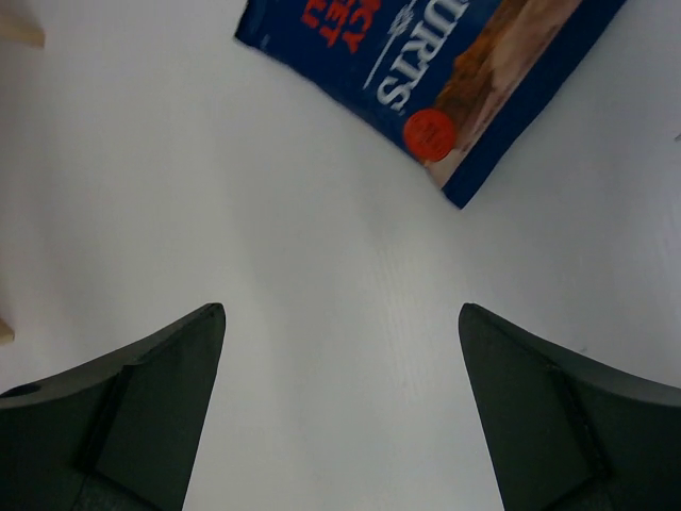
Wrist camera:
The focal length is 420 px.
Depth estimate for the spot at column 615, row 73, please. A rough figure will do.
~0.21 metres.

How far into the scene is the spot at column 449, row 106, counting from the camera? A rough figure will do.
~0.23 metres.

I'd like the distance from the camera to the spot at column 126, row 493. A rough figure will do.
~0.08 metres.

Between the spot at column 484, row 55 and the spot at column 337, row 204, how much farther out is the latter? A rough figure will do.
~0.07 metres.

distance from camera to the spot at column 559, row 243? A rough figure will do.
~0.24 metres.

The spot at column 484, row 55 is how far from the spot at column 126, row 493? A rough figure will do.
~0.24 metres.

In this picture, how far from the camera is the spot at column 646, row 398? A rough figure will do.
~0.07 metres.

